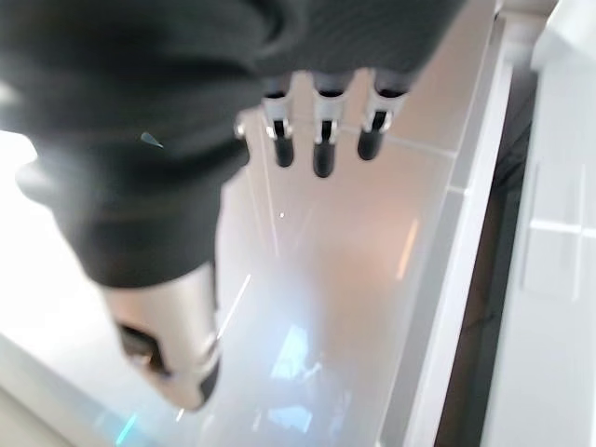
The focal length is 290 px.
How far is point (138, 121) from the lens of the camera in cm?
4.9

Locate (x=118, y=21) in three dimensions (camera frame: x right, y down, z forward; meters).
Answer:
(-0.022, -0.029, 0.039)

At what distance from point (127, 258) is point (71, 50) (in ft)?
0.126

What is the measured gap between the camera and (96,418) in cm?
26.1

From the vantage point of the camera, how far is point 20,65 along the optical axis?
0.041m

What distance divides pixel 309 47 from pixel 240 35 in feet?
0.059

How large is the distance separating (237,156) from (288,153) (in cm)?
13.0

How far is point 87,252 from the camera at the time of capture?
0.205 ft

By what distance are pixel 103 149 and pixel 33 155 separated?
1.3cm

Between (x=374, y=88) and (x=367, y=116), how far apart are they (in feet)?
0.095

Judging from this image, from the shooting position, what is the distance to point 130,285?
68 millimetres

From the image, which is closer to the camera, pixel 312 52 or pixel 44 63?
pixel 44 63

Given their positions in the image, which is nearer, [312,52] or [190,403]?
[312,52]

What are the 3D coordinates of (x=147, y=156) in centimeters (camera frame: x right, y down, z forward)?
(-2.5, -1.5, 5.3)

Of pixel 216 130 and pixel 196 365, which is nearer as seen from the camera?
pixel 216 130

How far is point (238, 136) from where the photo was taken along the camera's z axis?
2.49 inches

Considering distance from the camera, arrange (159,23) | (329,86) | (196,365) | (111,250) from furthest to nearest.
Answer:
(329,86) → (196,365) → (111,250) → (159,23)

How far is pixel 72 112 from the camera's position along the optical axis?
0.046m

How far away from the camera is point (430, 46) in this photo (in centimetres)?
6.8

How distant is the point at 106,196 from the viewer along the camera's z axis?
5.5 centimetres

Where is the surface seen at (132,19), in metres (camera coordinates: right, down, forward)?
(-0.020, -0.029, 0.039)

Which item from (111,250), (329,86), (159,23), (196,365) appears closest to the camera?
(159,23)
